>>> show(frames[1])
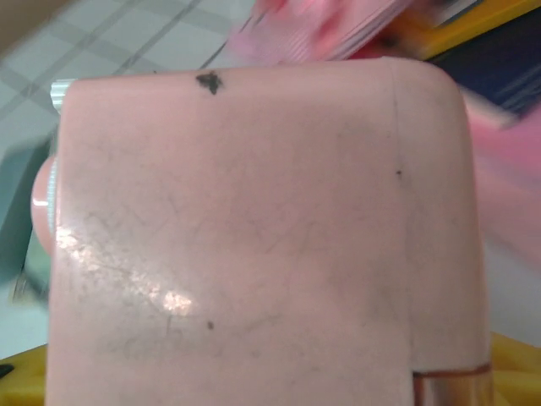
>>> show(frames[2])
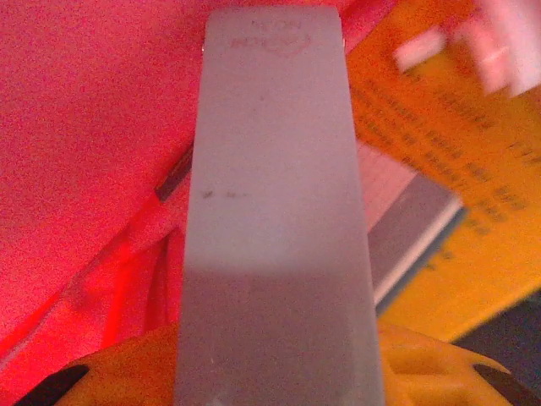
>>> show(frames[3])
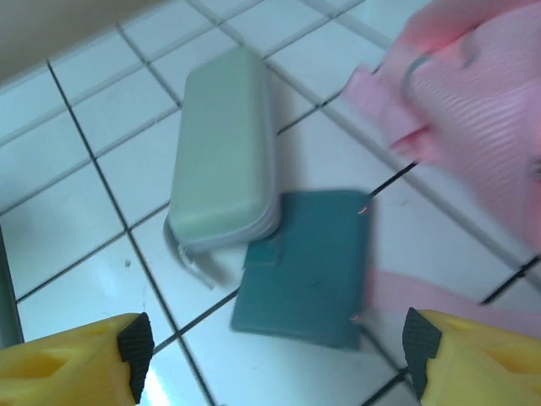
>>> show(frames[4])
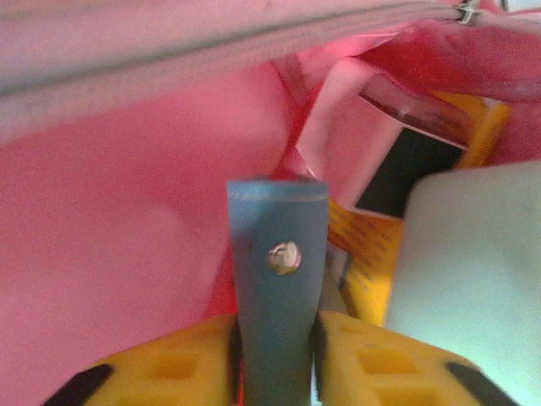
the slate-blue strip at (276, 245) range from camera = 7 cm.
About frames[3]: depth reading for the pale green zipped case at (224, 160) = 23 cm.
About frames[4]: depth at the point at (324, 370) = 8 cm.
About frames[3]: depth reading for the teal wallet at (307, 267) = 21 cm.
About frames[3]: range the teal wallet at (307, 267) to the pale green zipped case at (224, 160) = 9 cm.
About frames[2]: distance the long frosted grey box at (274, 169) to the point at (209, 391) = 4 cm.
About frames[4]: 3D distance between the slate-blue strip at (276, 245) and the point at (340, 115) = 12 cm.
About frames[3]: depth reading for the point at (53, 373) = 7 cm.
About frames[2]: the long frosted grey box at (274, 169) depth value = 7 cm.
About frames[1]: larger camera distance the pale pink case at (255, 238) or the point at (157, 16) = The point at (157, 16).
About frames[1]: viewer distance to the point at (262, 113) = 5 cm.
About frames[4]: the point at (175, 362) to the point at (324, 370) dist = 3 cm.
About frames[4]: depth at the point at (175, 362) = 7 cm.
